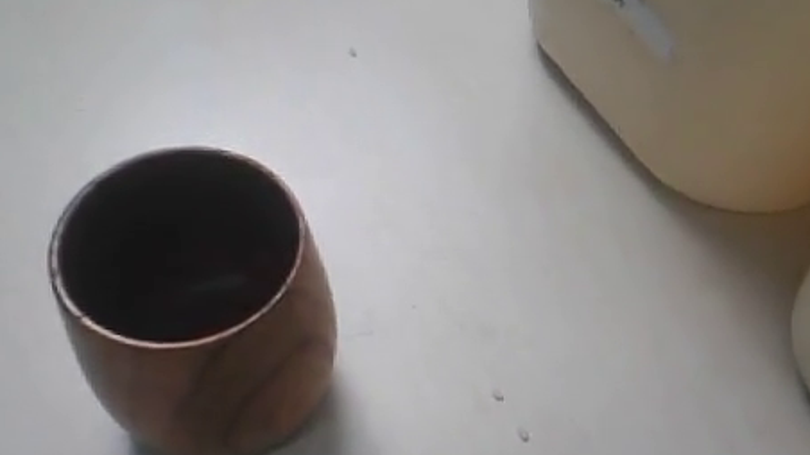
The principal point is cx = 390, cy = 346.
- The camera defines the axes x right, y down, z forward. What's the position of the wooden cup relative to it in inches?
= [-2.4, -0.7, 10.7]
